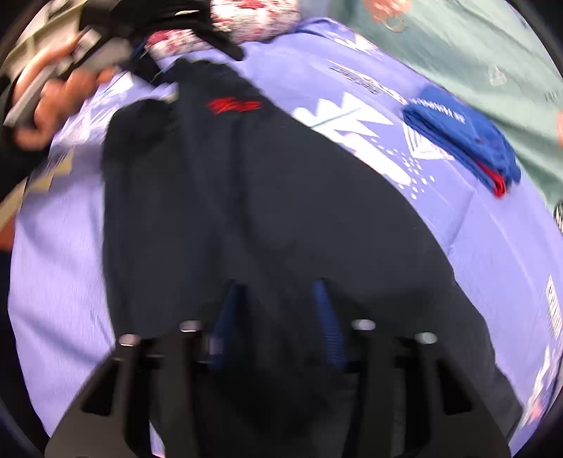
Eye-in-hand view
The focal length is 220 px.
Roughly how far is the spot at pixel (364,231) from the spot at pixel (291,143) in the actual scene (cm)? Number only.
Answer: 9
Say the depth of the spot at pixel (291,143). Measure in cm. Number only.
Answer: 17
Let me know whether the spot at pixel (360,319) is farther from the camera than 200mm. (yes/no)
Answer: no
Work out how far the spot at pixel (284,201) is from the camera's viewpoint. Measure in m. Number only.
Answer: 0.15
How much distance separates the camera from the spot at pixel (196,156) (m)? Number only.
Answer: 0.16
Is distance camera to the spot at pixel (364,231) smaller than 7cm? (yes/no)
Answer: no
